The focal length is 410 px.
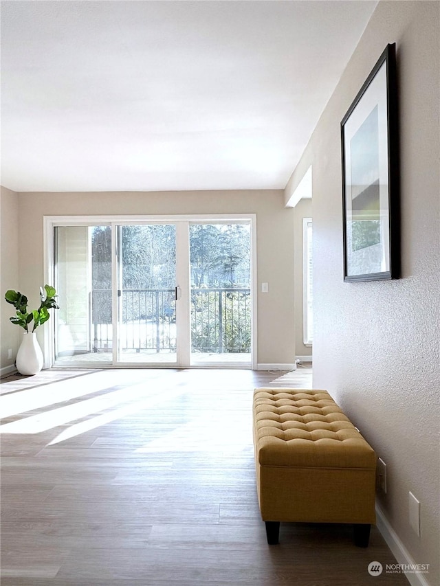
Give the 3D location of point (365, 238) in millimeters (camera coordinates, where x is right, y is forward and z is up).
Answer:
(747, 2131, 283)

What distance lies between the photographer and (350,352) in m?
2.52

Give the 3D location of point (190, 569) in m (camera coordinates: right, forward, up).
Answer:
(-0.12, 1.71, -1.14)

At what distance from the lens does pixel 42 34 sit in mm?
2172

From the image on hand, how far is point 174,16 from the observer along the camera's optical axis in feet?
6.67

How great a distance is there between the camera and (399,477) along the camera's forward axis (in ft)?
5.78

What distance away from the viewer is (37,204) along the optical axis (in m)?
5.85

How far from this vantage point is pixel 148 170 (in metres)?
4.78

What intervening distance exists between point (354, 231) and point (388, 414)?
1.00m

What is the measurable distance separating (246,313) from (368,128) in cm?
408

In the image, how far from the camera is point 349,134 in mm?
2393

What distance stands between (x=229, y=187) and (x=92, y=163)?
1.89 meters

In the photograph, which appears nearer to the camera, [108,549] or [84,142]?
[108,549]

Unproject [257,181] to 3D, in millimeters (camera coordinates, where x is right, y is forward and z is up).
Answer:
(481, 5328, 1431)

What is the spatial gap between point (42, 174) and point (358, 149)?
398cm

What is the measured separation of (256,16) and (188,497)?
99.3 inches

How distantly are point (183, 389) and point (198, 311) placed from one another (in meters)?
1.51

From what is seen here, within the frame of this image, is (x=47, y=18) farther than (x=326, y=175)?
No

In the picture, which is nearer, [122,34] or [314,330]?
[122,34]

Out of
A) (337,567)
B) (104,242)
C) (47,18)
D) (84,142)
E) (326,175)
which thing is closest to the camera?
(337,567)

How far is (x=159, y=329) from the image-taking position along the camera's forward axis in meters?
5.92

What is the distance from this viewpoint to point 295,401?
2.65 meters

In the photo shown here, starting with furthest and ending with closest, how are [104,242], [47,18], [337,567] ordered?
[104,242] > [47,18] > [337,567]
